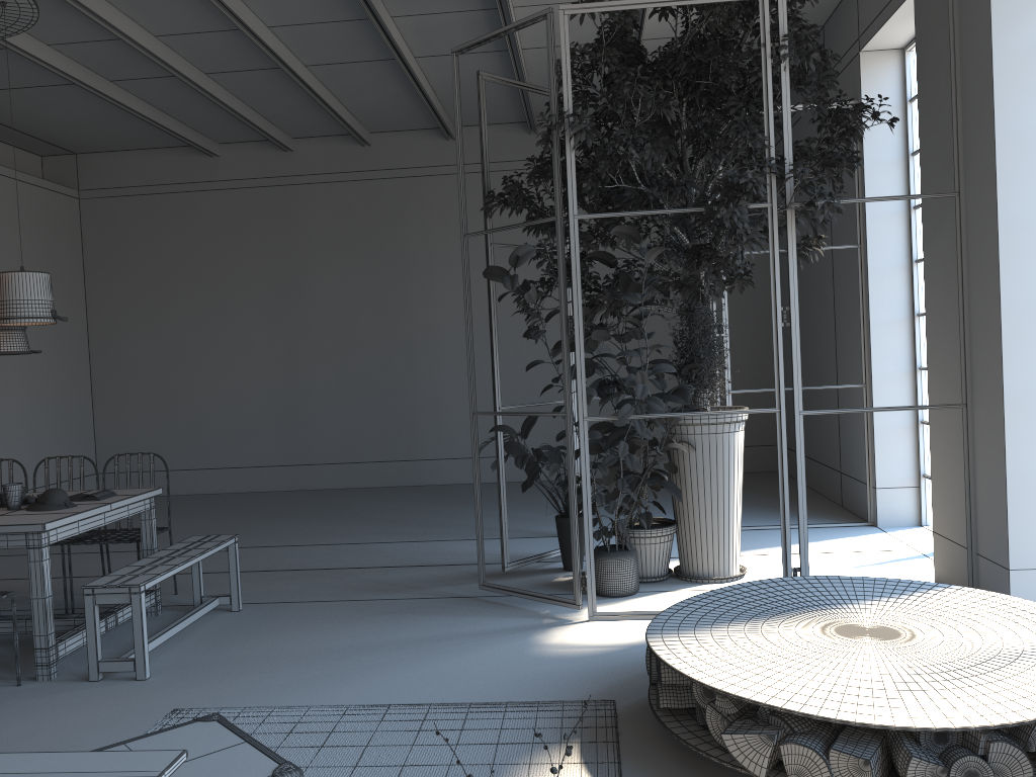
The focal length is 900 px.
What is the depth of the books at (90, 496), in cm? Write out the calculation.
Opposite edges: (70, 499), (116, 492)
Real size ≈ 27.5 cm
Size in the image = √((116 - 70)² + (499 - 492)²) = 47 px
Depth = focal length × real size / size in the image = 900 × 27.5 / 47 = 526.6 cm
